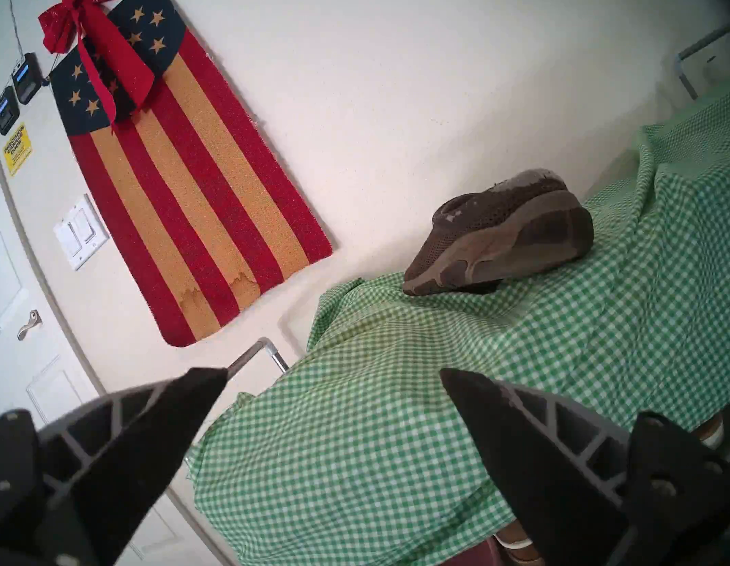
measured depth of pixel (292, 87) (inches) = 20.8
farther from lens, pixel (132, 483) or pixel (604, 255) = pixel (604, 255)
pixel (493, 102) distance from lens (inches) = 20.2
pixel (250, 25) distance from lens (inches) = 20.6
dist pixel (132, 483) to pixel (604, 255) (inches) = 9.8
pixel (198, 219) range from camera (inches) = 21.7
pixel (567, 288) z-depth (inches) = 7.8
